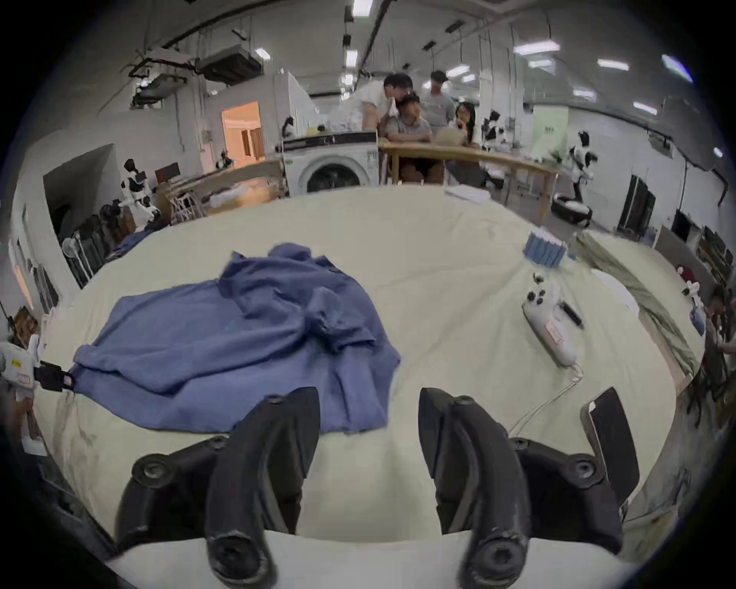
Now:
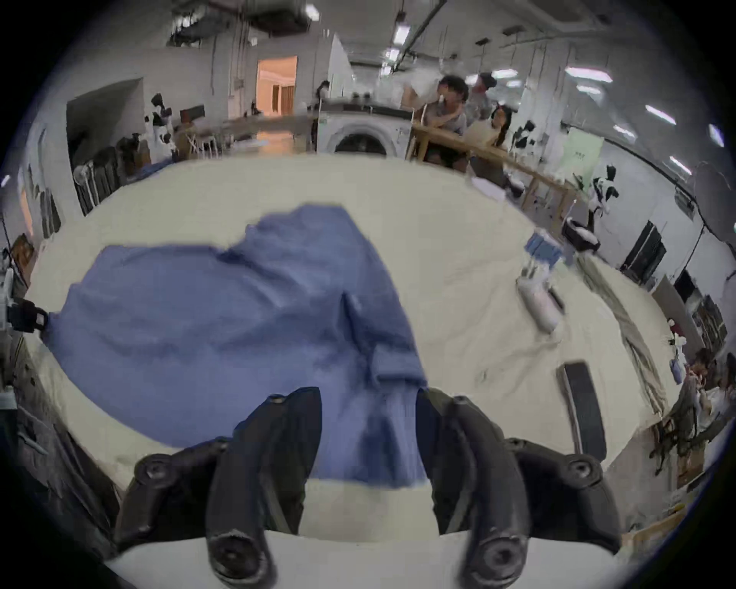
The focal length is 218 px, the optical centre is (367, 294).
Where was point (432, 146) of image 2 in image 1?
[405, 160]
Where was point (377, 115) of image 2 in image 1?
[342, 144]
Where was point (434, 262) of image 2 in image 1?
[423, 314]
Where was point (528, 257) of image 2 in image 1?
[529, 263]
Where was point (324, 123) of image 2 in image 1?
[290, 163]
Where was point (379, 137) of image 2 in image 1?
[348, 164]
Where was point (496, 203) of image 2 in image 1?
[478, 205]
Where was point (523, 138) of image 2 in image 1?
[491, 129]
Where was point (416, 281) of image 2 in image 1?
[402, 349]
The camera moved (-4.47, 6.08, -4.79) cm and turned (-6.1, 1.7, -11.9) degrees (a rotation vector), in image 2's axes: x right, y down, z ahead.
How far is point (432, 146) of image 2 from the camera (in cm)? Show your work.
In image 1: (405, 160)
Lens distortion: too large to triangulate
Depth ≈ 162.1 cm
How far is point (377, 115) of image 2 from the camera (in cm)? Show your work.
In image 1: (342, 144)
Lens distortion: too large to triangulate
Depth ≈ 103.3 cm
